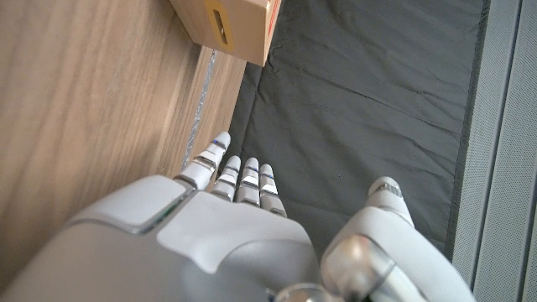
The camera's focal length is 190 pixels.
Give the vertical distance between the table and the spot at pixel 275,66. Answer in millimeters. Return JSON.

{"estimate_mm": 85}

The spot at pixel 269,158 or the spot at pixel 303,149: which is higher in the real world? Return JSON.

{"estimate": "spot at pixel 303,149"}

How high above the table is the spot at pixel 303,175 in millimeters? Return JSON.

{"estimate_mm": 255}

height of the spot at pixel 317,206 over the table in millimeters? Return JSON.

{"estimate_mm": 325}

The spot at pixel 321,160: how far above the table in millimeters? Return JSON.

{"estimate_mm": 305}

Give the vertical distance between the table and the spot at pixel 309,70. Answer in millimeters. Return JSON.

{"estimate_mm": 194}

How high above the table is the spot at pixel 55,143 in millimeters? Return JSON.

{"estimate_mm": 0}

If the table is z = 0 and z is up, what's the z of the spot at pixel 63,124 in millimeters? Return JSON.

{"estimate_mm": 0}

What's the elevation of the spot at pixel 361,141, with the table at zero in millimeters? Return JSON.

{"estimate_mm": 425}

